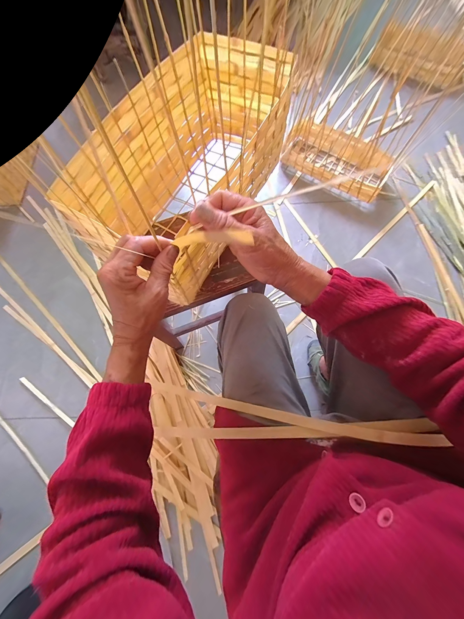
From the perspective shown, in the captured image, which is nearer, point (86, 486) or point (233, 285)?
point (86, 486)

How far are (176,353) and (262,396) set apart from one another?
0.50 meters

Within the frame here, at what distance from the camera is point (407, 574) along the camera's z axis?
0.475 ft

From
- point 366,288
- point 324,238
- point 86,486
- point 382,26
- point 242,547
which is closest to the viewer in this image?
point 86,486

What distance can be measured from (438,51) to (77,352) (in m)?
2.06

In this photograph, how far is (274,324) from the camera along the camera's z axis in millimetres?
411

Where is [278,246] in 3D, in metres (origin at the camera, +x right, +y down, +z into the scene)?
(0.051, -0.070, 0.252)

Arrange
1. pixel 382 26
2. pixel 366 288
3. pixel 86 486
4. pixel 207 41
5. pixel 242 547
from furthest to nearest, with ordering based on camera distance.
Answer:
pixel 382 26, pixel 207 41, pixel 242 547, pixel 366 288, pixel 86 486

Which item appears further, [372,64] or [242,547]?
[372,64]

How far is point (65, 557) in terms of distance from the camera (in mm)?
182

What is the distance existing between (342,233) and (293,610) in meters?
0.97

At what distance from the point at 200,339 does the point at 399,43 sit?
160.3cm

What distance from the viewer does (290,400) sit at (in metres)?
0.38

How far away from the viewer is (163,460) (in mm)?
695

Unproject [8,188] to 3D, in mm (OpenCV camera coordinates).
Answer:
(-943, -511, 968)

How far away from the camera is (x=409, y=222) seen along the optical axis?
0.89m

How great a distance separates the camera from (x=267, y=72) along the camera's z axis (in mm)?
413

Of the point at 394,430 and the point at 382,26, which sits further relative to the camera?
the point at 382,26

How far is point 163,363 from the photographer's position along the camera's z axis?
0.77m

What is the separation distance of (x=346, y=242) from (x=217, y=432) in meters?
0.85

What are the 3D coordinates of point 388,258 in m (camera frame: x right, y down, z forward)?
(0.598, -0.195, 0.873)

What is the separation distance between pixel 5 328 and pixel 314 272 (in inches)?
44.31

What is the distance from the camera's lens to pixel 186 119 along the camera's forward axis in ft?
1.58
